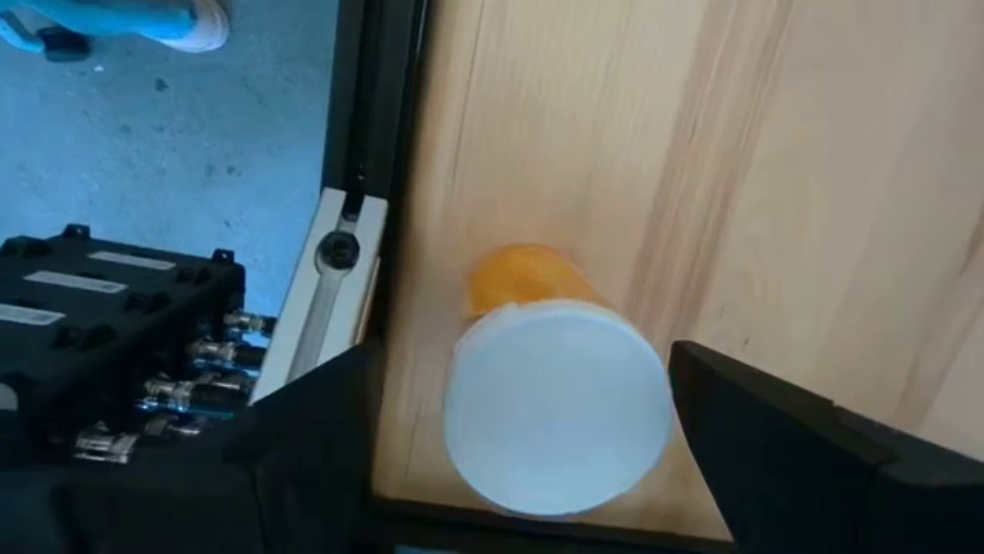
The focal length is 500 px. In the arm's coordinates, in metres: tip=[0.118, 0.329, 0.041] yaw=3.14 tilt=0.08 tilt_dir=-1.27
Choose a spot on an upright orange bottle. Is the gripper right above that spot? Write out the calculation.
Upright orange bottle: at (555, 391)
Where the gripper would land: (539, 359)
Offset right in the image ≈ 0.002 m
Offset up in the image ≈ 0.002 m
Image right, in the arm's axes = (cos(yaw), sin(yaw)) = (cos(3.14), sin(3.14)) = (-1.000, 0.002)
Image up, in the arm's axes = (-sin(yaw), cos(yaw)) = (-0.002, -1.000)
Move = offset right * image right + offset up * image up = 0.002 * (-1.000, 0.002) + 0.002 * (-0.002, -1.000) = (-0.002, -0.002) m
Goal = tip + move = (0.118, 0.329) + (-0.002, -0.002) = (0.116, 0.327) m
Length of the move = sqrt((-0.002)^2 + (-0.002)^2) = 0.003 m
Lined up (within 0.02 m)? 0.003 < 0.02, so yes
